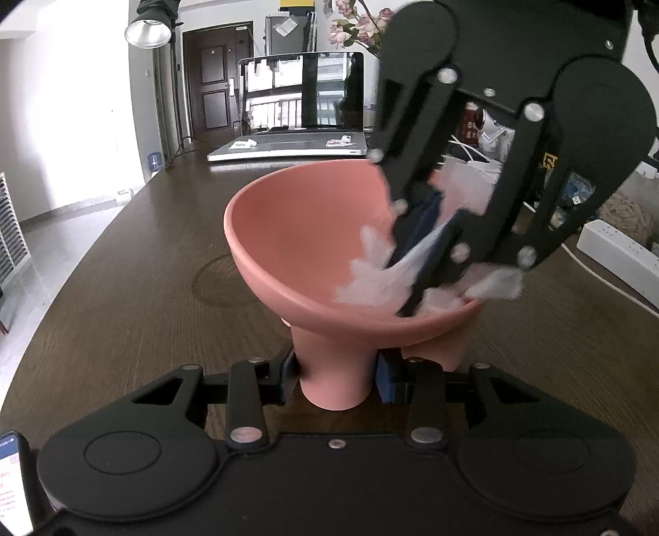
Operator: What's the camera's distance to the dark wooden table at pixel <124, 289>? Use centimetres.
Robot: 20.2 cm
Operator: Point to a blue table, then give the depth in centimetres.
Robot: I don't see the blue table anywhere in the frame.
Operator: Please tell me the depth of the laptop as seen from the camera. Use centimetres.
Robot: 65.9 cm
